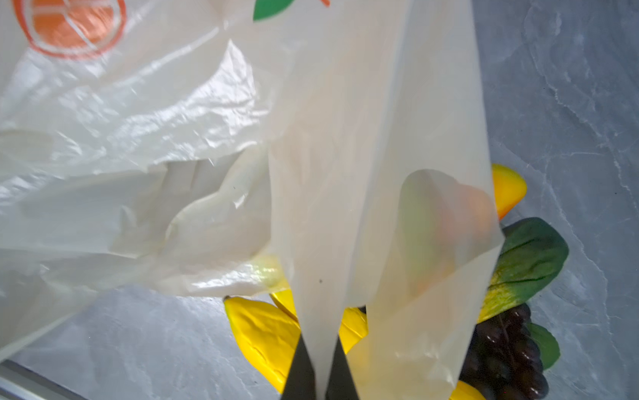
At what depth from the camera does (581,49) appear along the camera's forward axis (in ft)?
0.95

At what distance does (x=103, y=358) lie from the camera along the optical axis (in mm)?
291

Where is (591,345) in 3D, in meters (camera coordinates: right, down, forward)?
(0.332, 0.165, 0.316)

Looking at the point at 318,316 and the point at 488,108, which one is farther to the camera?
the point at 488,108

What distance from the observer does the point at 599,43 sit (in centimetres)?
29.2

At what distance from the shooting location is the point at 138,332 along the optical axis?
291 millimetres

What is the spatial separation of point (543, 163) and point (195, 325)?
1.432 ft

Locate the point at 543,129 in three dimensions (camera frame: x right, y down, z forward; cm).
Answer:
(26.4, -7.8, 29.5)

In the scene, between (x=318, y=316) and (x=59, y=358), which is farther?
(x=59, y=358)

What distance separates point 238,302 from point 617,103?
0.46 meters

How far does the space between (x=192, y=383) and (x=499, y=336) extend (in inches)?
12.22

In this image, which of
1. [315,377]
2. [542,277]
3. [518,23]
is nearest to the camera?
[315,377]

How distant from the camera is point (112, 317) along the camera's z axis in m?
0.29

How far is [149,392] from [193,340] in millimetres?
72

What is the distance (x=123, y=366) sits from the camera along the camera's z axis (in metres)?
0.29

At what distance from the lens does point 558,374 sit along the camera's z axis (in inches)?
12.46

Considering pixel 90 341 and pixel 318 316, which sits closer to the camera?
pixel 318 316

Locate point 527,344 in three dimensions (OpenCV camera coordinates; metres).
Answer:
(0.152, 0.098, 0.191)

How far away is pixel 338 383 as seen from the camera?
6.7 centimetres

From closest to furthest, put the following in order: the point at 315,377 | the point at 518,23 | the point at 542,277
the point at 315,377 → the point at 542,277 → the point at 518,23

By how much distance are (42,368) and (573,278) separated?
61.1 centimetres

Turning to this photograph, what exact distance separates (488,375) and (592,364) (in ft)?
0.82

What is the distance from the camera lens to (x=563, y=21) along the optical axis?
288 millimetres
